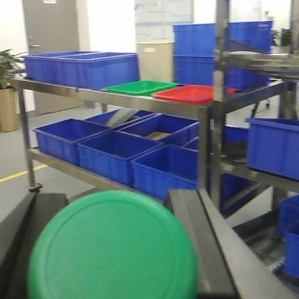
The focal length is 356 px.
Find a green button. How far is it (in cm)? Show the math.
Pixel: (114, 263)
Endpoints: (32, 252), (194, 252)
Span in pixels = 194 - 32 = 162 px
Real span: about 3.2 cm
Depth = focal length * real span / span in pixels = 356 * 3.2 / 162 = 7.0 cm
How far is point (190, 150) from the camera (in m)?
1.901
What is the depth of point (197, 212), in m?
0.099
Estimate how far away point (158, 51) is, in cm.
198.8
